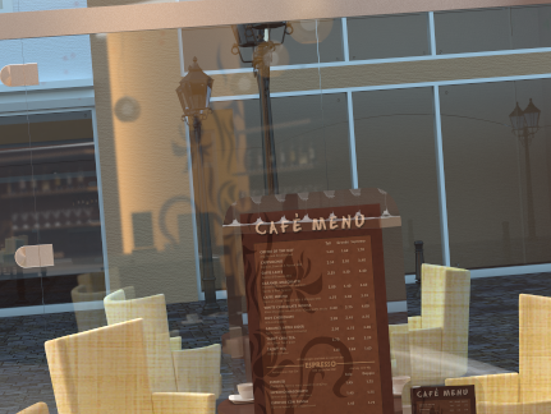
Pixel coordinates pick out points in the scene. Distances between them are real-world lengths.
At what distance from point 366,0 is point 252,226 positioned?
16.3 ft

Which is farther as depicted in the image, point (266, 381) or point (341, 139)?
point (341, 139)

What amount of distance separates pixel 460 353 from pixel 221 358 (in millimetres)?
1373

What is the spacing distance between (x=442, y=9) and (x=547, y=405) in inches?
113

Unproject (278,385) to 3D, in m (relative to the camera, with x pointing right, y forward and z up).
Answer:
(0.00, 1.65, -0.26)

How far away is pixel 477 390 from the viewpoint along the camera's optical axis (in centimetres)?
294

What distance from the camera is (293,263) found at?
165 centimetres

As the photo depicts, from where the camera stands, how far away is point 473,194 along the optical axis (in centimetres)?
655

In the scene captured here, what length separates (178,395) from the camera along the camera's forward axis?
16.6 feet

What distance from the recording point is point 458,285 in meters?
6.54

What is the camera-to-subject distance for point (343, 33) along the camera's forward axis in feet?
21.2

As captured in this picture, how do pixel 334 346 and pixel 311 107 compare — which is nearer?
pixel 334 346

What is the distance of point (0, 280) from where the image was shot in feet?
20.2

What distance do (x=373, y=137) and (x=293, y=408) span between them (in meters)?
4.89

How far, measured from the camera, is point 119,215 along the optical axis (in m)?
6.26

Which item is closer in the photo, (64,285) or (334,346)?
(334,346)

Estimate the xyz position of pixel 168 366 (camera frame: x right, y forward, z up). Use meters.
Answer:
(-0.60, 6.30, -0.89)

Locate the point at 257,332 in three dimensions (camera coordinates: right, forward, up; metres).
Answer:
(-0.03, 1.65, -0.18)

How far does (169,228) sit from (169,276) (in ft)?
0.89

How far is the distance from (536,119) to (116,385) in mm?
2988

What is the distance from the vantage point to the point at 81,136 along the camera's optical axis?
6.24 metres
